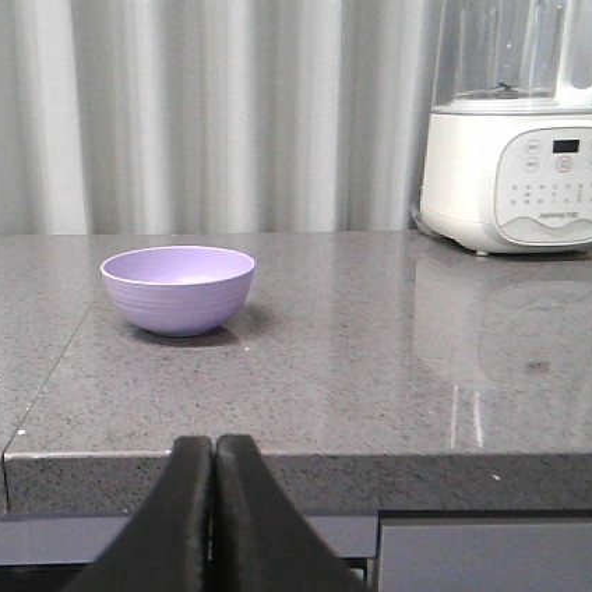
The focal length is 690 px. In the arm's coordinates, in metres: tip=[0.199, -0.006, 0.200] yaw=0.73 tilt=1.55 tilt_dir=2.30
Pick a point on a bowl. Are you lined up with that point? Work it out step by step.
Bowl: at (178, 292)
Where the gripper would land if lowered vertically: below the image
Error right in the image ≈ -0.025 m
Error up in the image ≈ 0.407 m
Image right, in the arm's axes = (cos(yaw), sin(yaw)) = (cos(0.73), sin(0.73)) = (0.745, 0.667)
Image up, in the arm's axes = (-sin(yaw), cos(yaw)) = (-0.667, 0.745)
Move = error right × image right + error up × image up = -0.025 × (0.745, 0.667) + 0.407 × (-0.667, 0.745) = (-0.290, 0.287) m
Target = tip + move = (0.199, -0.006) + (-0.290, 0.287) = (-0.091, 0.281) m
Length of the move = √((-0.290)² + 0.287²) = 0.408 m
Lined up (within 0.02 m)? 0.408 ≥ 0.02, so no
